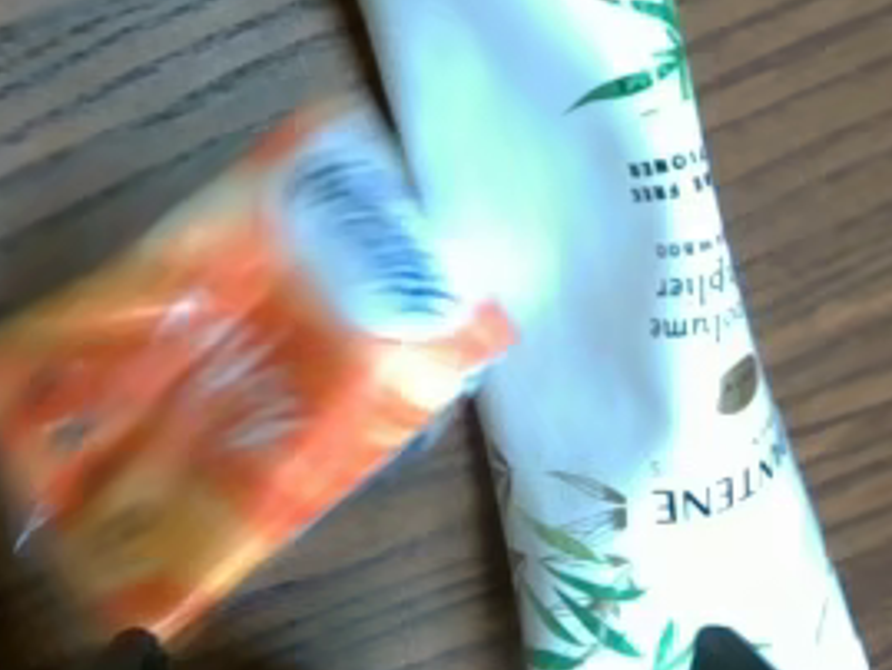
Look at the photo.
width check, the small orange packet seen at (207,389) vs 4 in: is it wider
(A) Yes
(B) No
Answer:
(B) No
